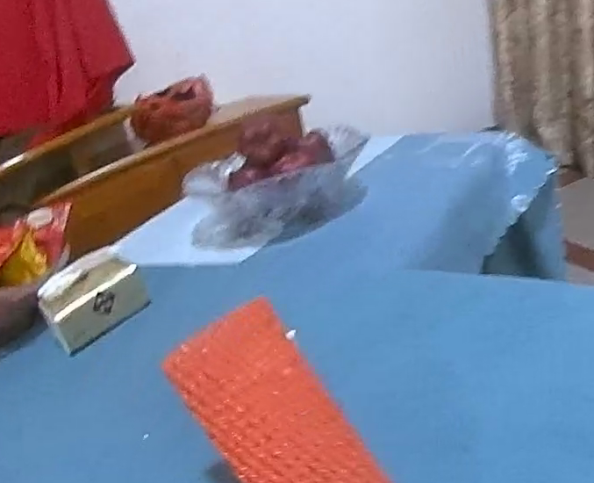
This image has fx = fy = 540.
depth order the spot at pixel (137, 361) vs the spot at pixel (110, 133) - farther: the spot at pixel (110, 133)
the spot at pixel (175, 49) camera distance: 1734 mm
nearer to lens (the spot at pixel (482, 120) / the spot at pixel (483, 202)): the spot at pixel (483, 202)
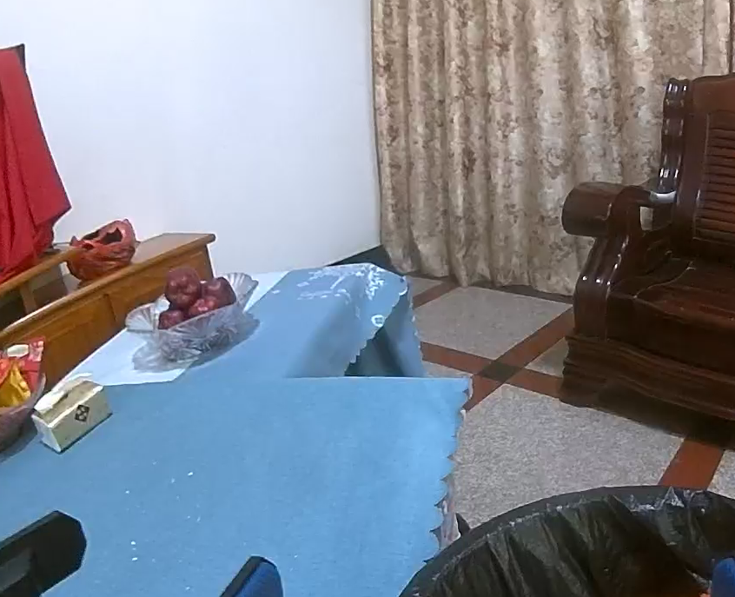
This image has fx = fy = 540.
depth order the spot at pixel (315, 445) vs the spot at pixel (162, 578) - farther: the spot at pixel (315, 445)
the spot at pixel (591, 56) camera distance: 1899 mm
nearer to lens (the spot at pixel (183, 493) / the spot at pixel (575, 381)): the spot at pixel (183, 493)
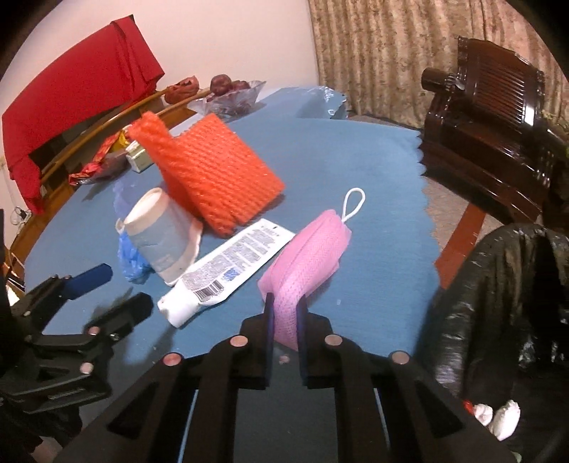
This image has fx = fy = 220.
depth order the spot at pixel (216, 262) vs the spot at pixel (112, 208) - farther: the spot at pixel (112, 208)
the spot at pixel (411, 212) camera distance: 202 mm
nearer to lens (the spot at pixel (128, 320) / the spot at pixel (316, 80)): the spot at pixel (128, 320)
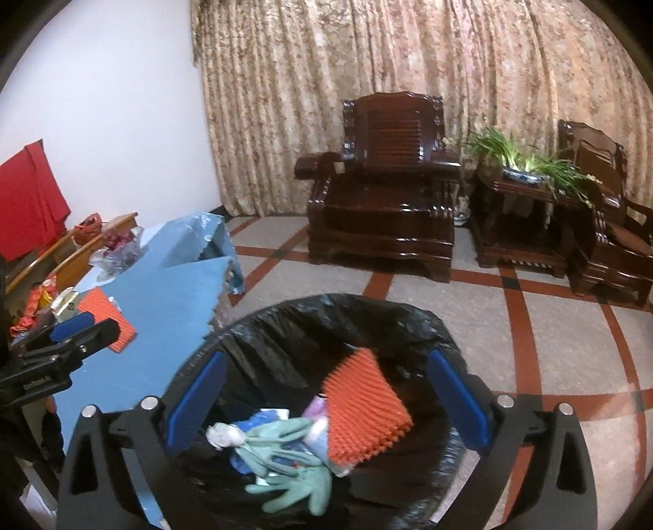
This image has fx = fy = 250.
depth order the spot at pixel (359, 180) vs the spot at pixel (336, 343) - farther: the spot at pixel (359, 180)
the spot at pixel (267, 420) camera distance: 299 mm
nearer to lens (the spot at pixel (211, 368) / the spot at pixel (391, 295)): the spot at pixel (211, 368)
